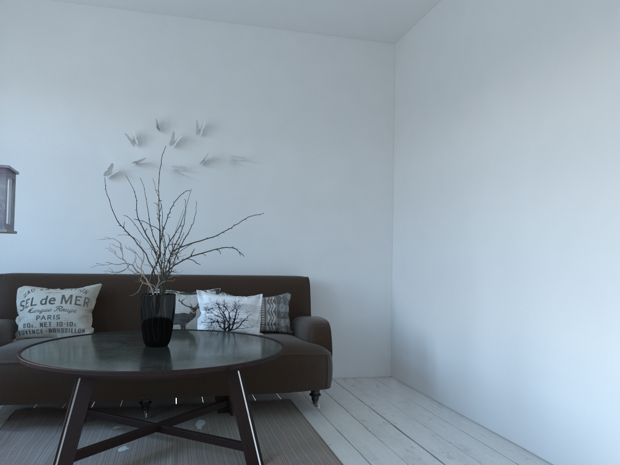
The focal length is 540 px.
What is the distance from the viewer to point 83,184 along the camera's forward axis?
392cm

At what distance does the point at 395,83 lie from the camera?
14.9ft

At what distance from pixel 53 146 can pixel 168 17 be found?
130cm

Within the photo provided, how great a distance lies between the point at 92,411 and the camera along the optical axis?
9.77 ft

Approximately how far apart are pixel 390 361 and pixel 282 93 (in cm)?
237

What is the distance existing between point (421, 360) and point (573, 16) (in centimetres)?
243

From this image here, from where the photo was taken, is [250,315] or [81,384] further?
[250,315]

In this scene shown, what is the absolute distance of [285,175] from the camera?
14.1ft

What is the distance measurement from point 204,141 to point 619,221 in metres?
2.93

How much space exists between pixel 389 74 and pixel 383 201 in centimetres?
108

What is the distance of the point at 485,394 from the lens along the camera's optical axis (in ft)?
10.3

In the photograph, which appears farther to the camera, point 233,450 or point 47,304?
point 47,304

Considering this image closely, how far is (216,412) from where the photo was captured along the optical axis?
131 inches

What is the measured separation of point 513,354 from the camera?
290 centimetres

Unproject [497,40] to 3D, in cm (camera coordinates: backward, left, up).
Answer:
(-312, -109, 117)

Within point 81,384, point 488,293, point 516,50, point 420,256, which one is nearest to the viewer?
point 81,384

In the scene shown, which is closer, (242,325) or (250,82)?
(242,325)

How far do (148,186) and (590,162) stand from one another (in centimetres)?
295

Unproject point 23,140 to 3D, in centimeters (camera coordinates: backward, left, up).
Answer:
(-383, 204, 73)

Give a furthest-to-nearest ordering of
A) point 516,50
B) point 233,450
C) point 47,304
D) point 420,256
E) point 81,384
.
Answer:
point 420,256 > point 47,304 > point 516,50 > point 233,450 > point 81,384

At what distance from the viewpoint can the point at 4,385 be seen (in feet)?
9.43

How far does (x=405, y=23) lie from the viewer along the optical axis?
165 inches

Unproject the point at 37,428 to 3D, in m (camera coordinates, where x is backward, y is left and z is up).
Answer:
(-2.92, 1.48, -1.02)
